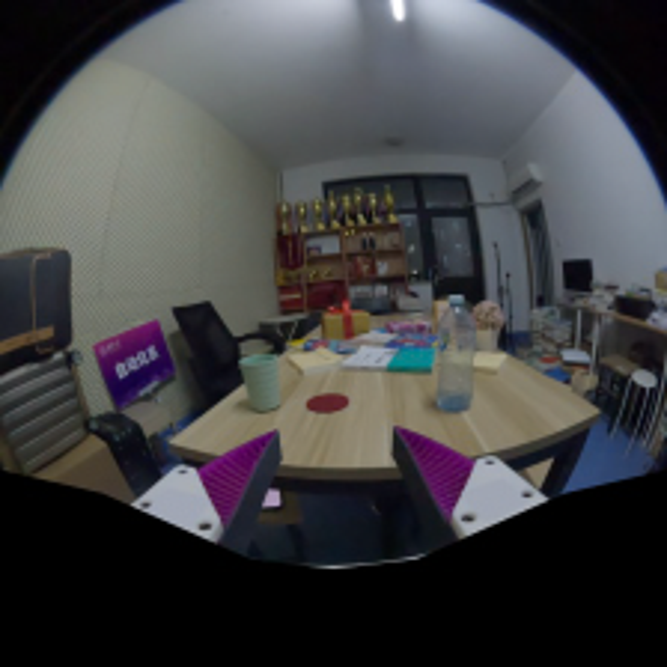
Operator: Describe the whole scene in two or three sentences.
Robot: A gripper with purple ridged pads points toward a light wooden table holding a pale green cup, a red disc, a clear plastic bottle and assorted papers. Behind it, shelves topped with gold trophies stand near dark-framed windows or doors. Cases and a purple sign sit on the left, while a cluttered desk with a monitor runs along the right.
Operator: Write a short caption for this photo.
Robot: Gripper facing a cluttered office table
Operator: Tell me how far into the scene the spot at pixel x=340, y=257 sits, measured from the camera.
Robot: Approx. 3.64 metres
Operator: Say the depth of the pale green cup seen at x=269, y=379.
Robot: Approx. 0.53 metres
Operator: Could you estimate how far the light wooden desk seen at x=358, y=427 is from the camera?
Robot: Approx. 0.45 metres
